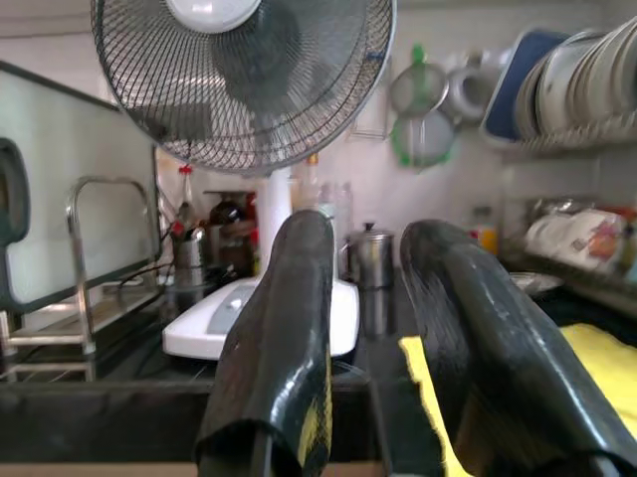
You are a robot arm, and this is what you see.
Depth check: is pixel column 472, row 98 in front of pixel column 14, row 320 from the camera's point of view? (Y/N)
N.
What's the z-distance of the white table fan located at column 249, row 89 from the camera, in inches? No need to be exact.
Roughly 18 in.
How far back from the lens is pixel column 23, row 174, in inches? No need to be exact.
Roughly 18 in.
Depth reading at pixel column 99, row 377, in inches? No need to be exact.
Roughly 17 in.
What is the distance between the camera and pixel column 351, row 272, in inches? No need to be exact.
Roughly 29 in.
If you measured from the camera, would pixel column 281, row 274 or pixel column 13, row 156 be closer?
Pixel column 281, row 274.
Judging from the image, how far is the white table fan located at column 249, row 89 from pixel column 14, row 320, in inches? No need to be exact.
Roughly 16 in.
